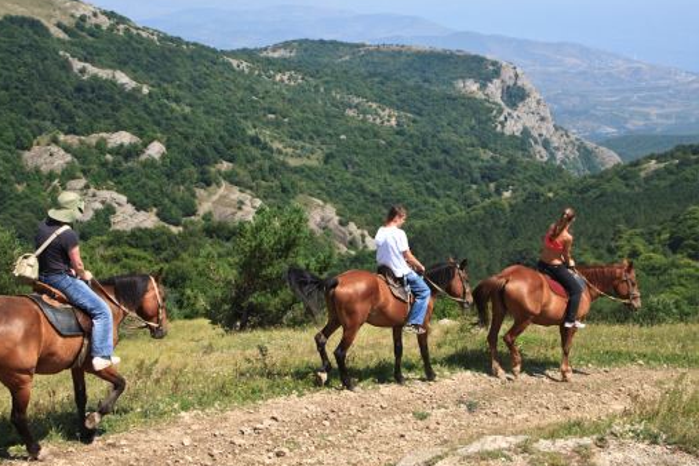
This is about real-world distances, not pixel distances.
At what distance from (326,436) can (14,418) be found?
16.1 feet

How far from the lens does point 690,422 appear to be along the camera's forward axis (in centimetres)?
1021

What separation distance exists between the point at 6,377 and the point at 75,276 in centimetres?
182

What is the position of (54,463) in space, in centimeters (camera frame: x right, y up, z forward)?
(-435, -341, 946)

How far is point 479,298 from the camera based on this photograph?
1567 cm

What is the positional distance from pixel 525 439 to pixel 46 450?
7.30 m

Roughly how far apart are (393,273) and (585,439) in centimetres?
545

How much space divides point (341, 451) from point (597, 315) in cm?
2564

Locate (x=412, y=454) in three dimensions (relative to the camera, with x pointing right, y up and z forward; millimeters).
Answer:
(960, -3361, 9920)

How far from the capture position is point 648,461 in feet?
29.5

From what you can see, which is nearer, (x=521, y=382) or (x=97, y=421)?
(x=97, y=421)

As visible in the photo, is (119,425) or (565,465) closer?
(565,465)

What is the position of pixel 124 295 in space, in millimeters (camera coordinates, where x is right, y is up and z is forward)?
(-3933, -1104, 11427)

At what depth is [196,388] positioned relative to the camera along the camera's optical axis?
13.0 metres

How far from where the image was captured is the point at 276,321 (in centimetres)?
3327

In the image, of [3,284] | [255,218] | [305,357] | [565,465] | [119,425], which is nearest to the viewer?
[565,465]

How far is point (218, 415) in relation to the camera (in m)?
11.7

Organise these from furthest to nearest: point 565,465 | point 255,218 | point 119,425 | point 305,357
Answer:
point 255,218, point 305,357, point 119,425, point 565,465

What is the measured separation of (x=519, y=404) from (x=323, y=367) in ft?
13.3

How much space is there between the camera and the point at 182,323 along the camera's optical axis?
36352mm

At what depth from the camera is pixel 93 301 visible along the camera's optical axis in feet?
33.7

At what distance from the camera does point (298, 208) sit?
34060 mm

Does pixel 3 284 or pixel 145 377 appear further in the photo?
pixel 3 284
